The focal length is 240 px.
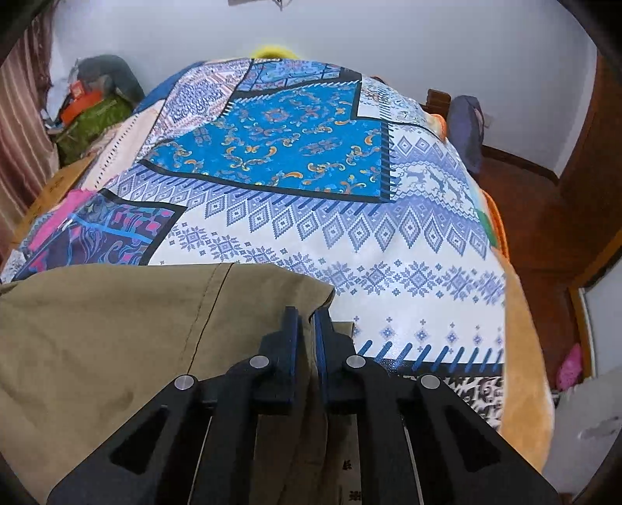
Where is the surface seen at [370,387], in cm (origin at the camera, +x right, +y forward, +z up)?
(2.0, 6.2, -3.8)

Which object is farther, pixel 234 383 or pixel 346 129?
pixel 346 129

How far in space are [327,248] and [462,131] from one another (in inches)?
48.25

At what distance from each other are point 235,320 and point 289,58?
4.395 feet

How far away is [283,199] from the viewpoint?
7.15 inches

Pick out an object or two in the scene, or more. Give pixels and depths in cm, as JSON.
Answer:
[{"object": "pants", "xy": [117, 330], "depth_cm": 9.9}]

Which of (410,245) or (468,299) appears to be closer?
(468,299)

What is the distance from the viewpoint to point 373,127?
0.225m

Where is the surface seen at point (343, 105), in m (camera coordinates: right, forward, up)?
(0.049, 0.258, 0.193)

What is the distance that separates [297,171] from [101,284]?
176mm

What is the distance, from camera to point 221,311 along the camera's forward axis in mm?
104

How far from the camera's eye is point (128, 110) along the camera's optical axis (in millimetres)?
1070

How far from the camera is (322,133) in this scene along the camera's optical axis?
229mm

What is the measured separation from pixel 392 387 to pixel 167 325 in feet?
0.338

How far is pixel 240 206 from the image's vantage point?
177mm

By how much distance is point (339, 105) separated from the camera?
0.258 m

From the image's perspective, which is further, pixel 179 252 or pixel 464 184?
pixel 464 184

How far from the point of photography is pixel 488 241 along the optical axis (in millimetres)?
141
